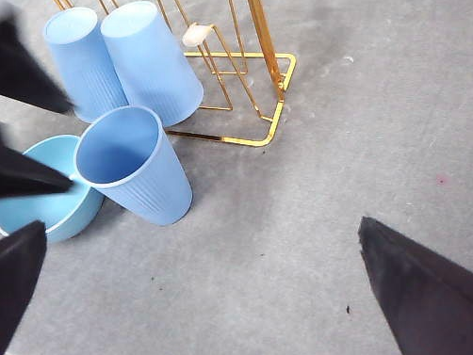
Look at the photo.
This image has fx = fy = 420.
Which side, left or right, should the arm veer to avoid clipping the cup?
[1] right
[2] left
1
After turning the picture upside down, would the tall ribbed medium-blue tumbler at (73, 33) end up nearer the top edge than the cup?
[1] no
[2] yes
1
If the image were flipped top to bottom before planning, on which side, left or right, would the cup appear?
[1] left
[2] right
1
